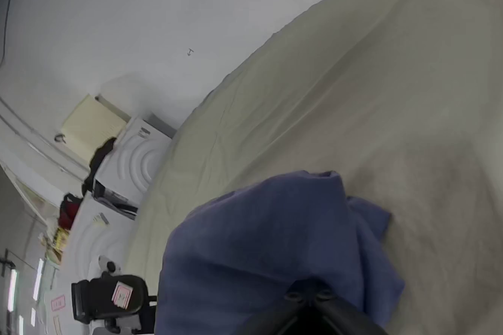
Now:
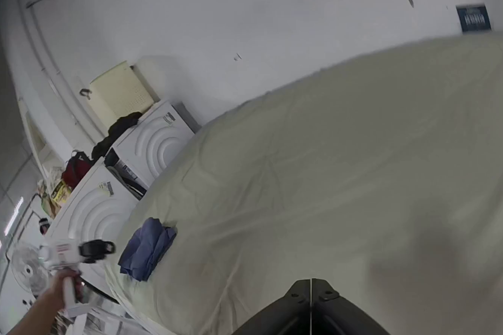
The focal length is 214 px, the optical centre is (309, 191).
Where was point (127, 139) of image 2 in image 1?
[107, 166]
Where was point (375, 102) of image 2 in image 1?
[319, 35]
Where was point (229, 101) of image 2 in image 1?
[196, 97]
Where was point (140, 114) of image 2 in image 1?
[114, 139]
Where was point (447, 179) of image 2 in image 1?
[413, 73]
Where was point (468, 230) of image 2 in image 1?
[465, 132]
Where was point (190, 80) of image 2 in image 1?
[153, 89]
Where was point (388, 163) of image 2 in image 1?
[332, 85]
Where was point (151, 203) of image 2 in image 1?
[141, 219]
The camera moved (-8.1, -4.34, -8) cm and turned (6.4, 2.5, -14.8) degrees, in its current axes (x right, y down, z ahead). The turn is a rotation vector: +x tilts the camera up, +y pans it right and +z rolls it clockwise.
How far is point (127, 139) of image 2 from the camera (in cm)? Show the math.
In image 1: (107, 166)
Lens distortion: too large to triangulate
Depth by eye ≈ 92.8 cm
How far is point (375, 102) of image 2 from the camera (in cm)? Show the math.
In image 1: (319, 35)
Lens distortion: too large to triangulate
Depth by eye ≈ 47.2 cm
